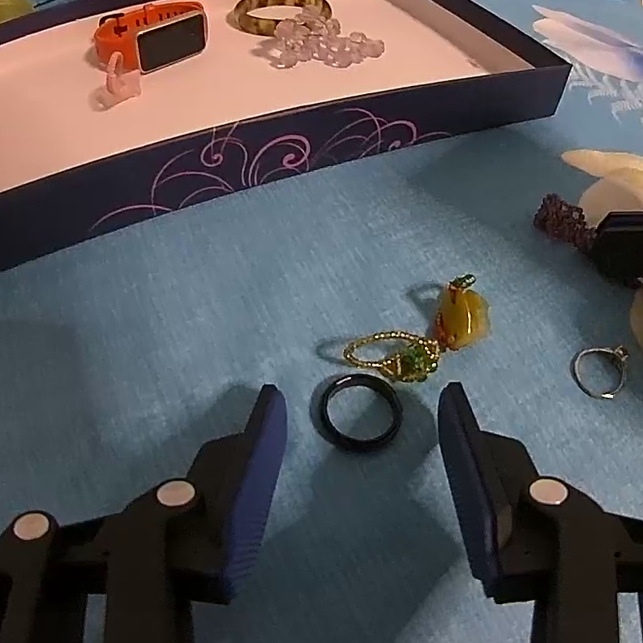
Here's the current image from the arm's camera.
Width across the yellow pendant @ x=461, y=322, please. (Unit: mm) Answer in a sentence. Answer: Measured across, the yellow pendant @ x=461, y=322 comes to 17mm.
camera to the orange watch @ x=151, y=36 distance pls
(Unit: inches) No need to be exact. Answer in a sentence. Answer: In this image, the depth of the orange watch @ x=151, y=36 is roughly 9in.
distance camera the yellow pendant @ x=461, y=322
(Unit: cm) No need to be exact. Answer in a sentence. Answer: The camera is separated from the yellow pendant @ x=461, y=322 by 14cm.
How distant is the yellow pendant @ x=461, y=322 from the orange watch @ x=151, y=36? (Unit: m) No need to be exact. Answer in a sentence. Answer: The Euclidean distance from the orange watch @ x=151, y=36 to the yellow pendant @ x=461, y=322 measures 0.20m.
